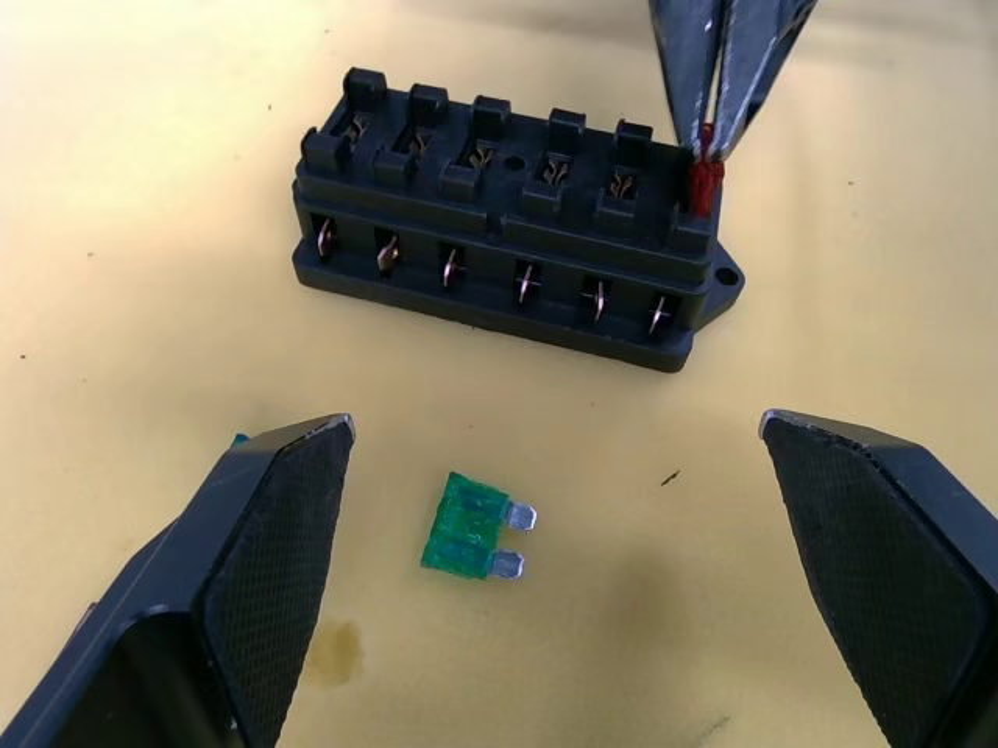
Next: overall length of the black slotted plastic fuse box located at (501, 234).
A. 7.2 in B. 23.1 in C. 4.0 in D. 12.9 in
C
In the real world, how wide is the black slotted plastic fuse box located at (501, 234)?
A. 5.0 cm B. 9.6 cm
A
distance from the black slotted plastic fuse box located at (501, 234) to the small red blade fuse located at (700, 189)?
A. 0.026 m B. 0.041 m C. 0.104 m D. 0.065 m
B
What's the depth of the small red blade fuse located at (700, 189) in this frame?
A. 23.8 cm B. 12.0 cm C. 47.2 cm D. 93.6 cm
B
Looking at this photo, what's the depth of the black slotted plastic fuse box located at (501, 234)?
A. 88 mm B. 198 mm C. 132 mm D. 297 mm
C
